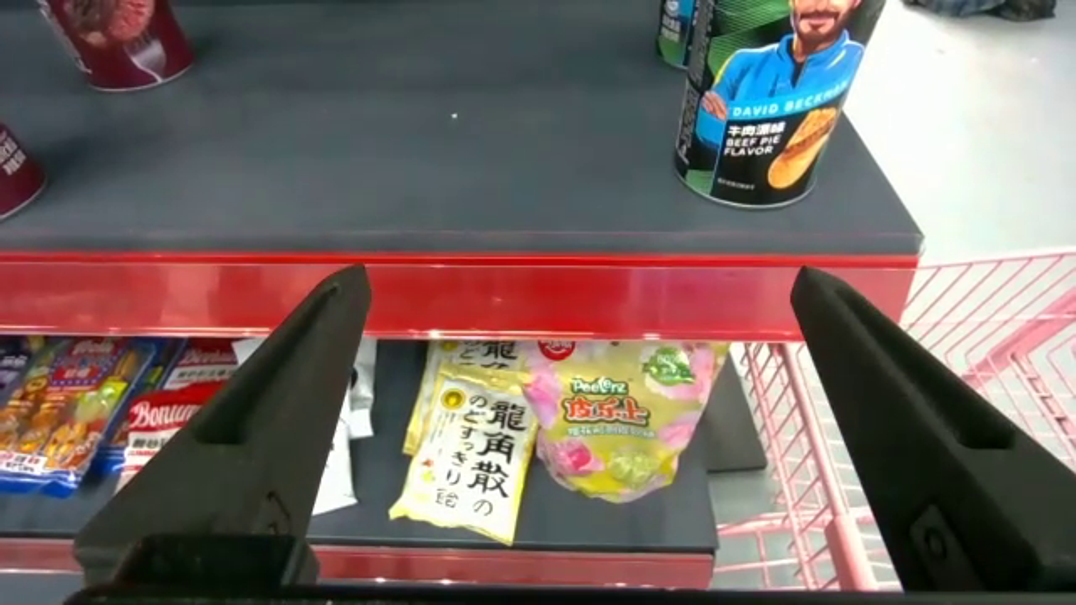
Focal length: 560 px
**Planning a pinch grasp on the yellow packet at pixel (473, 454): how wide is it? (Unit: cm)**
11.6

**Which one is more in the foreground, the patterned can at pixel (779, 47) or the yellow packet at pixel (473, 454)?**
patterned can

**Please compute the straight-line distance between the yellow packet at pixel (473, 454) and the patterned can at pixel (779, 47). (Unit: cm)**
49.2

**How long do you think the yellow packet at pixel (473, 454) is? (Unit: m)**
0.175

